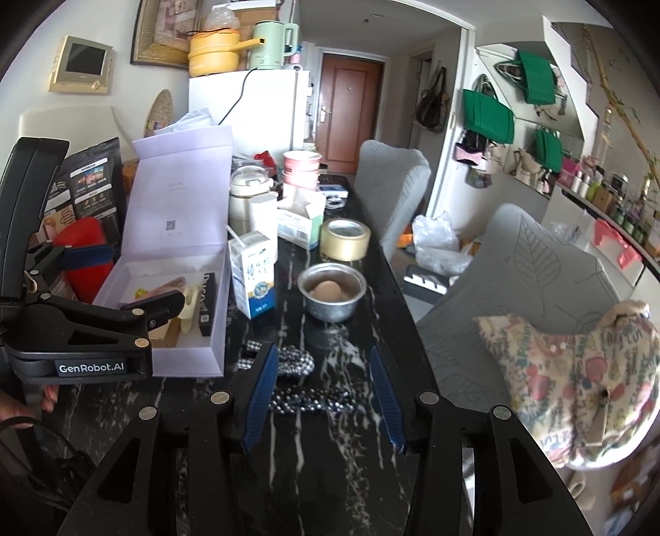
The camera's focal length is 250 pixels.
depth from camera for the black marble table at pixel (330, 474)
Use centimeters. It's roughly 20.9 centimetres from the lens.
Point (161, 161) and point (343, 186): how much farther off is the second one in centimeters? Depth difference is 45.6 centimetres.
Checking: how far is point (485, 389) from my camera right now in centimeters? The camera is 35.4 centimetres from point (485, 389).
Which is nearest the camera out of point (311, 250) and point (444, 112)? Point (311, 250), it seems.
Does point (412, 198) lie beyond 40 centimetres of the camera? yes
is the camera less than 60 centimetres away from point (248, 311) yes
